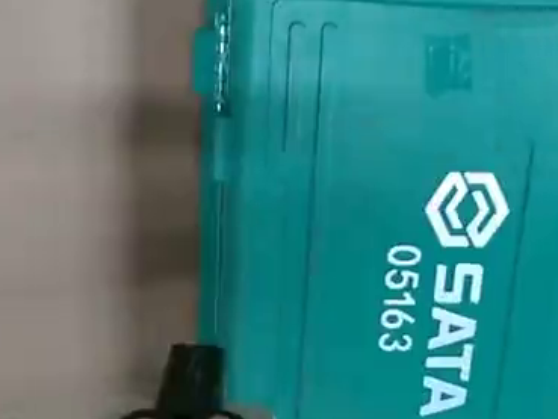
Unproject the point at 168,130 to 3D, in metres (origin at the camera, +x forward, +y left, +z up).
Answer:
(0.350, 0.067, 0.048)

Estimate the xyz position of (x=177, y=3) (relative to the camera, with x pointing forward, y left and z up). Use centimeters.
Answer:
(33.5, 5.9, 12.0)

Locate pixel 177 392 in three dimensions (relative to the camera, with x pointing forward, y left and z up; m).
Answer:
(0.125, 0.022, -0.039)

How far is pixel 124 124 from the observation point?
13.11 inches

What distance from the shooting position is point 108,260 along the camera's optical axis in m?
0.346

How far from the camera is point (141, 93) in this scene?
0.334 m

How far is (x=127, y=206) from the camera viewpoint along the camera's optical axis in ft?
1.135

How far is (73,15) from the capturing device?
0.303 meters

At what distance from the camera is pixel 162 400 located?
121 millimetres

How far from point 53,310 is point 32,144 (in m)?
0.098

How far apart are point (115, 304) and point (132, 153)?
0.094 metres

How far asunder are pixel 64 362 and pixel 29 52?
0.595 feet

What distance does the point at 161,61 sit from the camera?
13.29 inches

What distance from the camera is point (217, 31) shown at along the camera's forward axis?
0.757 ft

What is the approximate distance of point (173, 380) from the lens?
13.1cm

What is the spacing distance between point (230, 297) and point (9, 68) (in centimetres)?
16.9

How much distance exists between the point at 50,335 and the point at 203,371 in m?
0.235
